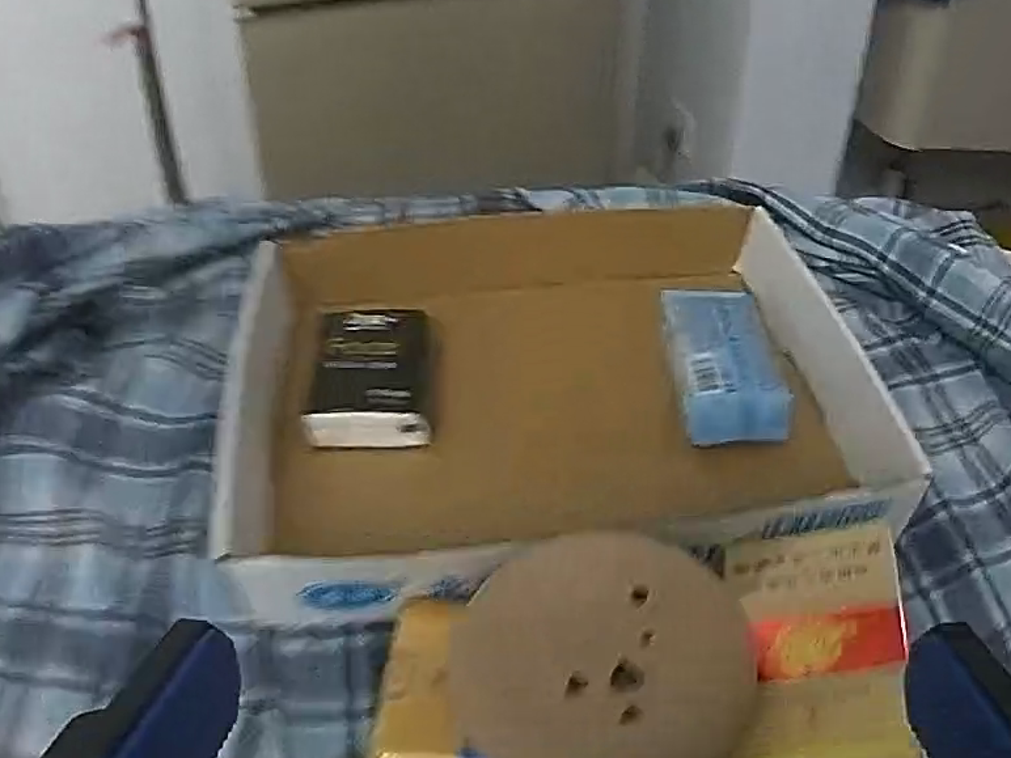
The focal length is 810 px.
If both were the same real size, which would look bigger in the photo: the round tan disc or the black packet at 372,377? the round tan disc
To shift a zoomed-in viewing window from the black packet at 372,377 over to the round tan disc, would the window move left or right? right
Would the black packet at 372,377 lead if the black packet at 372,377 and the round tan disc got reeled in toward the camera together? no
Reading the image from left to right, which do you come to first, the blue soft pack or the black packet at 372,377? the black packet
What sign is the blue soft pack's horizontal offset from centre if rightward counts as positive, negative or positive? positive
